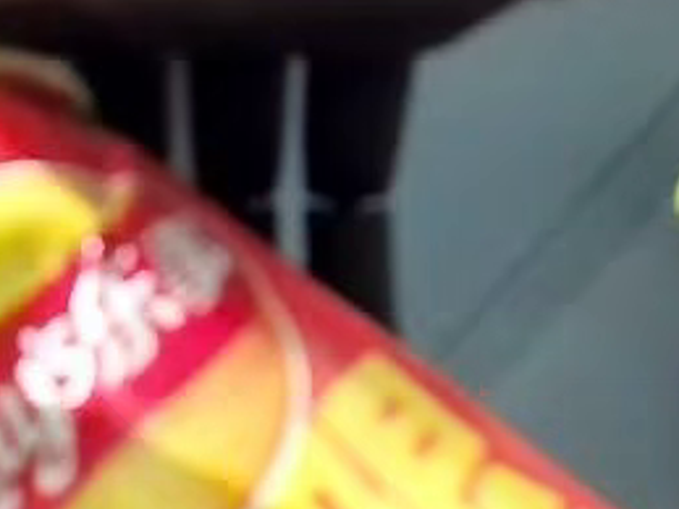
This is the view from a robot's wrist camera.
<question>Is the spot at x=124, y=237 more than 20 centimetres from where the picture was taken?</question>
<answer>no</answer>
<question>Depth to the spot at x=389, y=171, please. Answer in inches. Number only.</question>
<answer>4.6</answer>
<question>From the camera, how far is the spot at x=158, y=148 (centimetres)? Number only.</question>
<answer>10.2</answer>
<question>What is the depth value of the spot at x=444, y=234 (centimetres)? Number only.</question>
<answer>42.9</answer>
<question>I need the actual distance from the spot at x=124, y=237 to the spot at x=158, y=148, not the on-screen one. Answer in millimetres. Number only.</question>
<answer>34</answer>
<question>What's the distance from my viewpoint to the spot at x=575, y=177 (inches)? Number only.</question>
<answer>16.2</answer>
